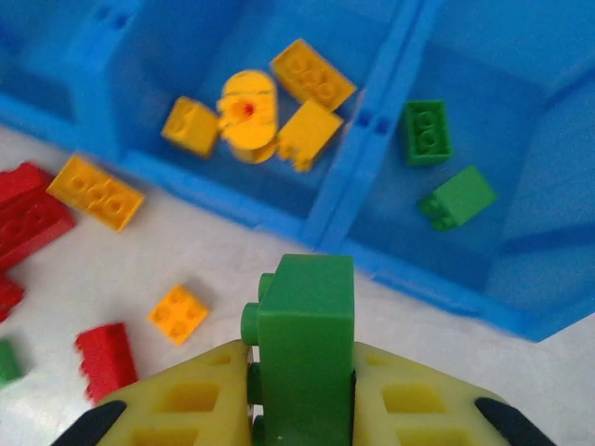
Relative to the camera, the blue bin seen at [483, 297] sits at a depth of twenty-three centimetres.
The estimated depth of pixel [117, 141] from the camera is twenty-three centimetres.
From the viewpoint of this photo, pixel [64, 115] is thirty centimetres away.
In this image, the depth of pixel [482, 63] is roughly thirty-two centimetres.
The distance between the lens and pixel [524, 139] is thirty-one centimetres.
